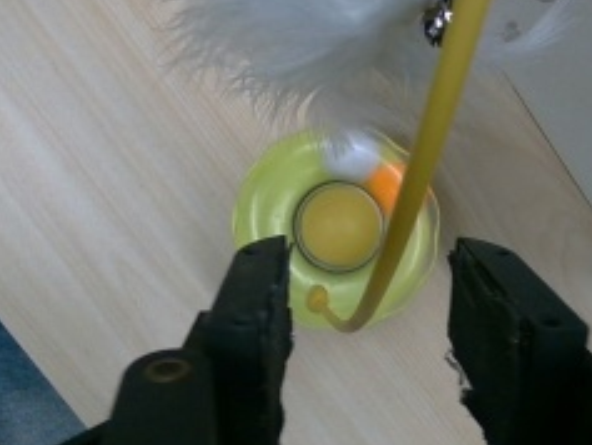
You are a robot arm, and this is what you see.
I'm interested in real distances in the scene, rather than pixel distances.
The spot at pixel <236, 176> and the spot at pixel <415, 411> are 15.1 centimeters apart.
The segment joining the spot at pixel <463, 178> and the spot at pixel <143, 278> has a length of 16.8 centimeters.
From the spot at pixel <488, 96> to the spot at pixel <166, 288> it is 18.9 centimeters.
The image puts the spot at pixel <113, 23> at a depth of 27.3 centimeters.
